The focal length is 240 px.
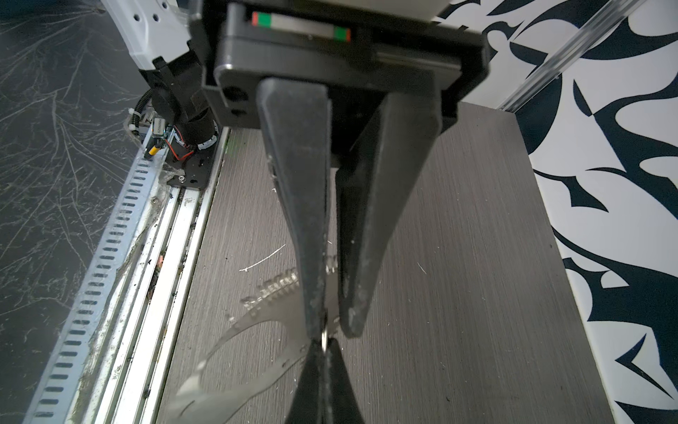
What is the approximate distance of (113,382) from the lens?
0.285m

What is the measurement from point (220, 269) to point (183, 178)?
153 mm

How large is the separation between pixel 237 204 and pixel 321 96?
1.186ft

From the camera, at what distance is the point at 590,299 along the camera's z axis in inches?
18.69

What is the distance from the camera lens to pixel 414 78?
0.077 metres

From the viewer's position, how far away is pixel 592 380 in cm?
41.5

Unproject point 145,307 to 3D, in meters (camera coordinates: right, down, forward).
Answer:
(-0.241, 0.118, 0.321)

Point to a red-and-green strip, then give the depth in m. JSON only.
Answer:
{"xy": [300, 25], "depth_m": 0.071}

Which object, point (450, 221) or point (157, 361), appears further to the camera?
point (450, 221)

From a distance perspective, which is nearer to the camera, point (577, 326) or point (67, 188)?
point (67, 188)

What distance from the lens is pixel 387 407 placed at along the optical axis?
33.4cm

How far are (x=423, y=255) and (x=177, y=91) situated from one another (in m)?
0.447

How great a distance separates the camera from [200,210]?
0.385 metres

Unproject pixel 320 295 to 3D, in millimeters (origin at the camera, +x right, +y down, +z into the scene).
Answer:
(-1, 26, 83)

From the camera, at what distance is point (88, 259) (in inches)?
12.75

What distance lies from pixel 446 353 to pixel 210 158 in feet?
1.623

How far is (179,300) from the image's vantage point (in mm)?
331

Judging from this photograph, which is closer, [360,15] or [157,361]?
[360,15]
